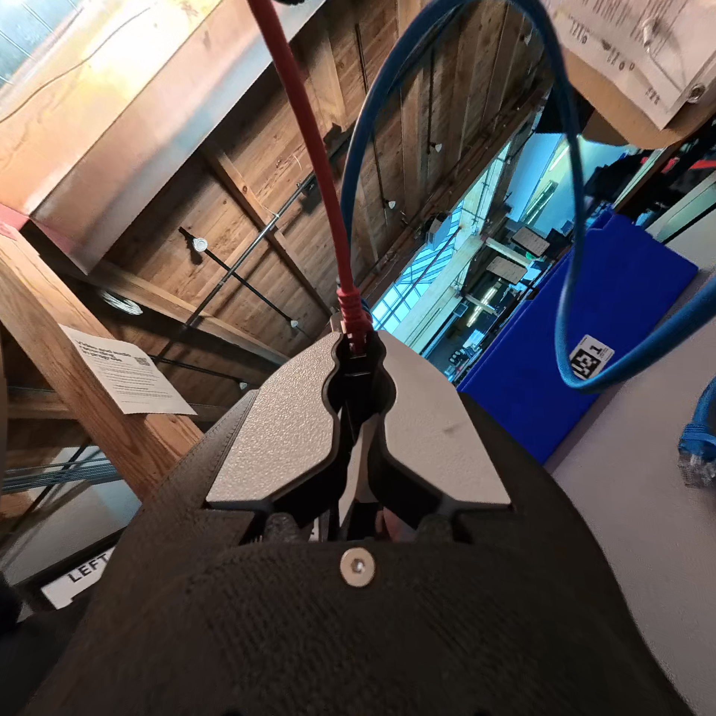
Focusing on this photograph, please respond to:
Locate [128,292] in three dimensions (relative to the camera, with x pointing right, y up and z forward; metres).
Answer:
(-1.787, 0.509, 2.335)

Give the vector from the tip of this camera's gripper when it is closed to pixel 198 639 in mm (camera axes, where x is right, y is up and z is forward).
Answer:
(-23, -48, -102)

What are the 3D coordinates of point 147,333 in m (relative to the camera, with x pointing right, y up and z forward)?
(-2.113, 0.245, 3.016)

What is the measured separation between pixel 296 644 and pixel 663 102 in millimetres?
497

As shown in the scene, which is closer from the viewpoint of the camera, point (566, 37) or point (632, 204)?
point (566, 37)

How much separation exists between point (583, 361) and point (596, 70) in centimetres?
34.4

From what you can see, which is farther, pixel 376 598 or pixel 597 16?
pixel 597 16

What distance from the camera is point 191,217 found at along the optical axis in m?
2.701

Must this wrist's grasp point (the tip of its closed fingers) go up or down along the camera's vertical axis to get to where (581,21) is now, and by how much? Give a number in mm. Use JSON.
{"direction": "up", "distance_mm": 376}

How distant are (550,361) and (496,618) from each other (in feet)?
1.023

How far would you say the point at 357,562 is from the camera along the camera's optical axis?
0.171ft

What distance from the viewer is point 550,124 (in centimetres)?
160.2

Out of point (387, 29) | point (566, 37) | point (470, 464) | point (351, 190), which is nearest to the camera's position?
point (470, 464)

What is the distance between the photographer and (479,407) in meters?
0.088

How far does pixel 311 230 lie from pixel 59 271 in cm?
278.8

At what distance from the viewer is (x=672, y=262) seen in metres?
0.292

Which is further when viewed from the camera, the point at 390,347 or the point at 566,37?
the point at 566,37

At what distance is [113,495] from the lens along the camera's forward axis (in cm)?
310.9

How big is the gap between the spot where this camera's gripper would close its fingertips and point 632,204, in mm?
2430

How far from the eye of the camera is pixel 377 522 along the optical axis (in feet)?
0.609

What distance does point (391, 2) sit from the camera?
293.8cm

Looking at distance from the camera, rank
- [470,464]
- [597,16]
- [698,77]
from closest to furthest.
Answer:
[470,464]
[698,77]
[597,16]

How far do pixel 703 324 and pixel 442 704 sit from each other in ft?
0.302

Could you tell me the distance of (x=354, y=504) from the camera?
6.06 inches

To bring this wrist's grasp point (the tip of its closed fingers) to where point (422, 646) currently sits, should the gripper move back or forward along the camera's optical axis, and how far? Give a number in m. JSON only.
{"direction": "back", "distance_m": 0.103}

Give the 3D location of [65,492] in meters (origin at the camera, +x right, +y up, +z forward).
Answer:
(-2.924, -1.342, 3.006)

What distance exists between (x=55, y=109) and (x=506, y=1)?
602.9 centimetres
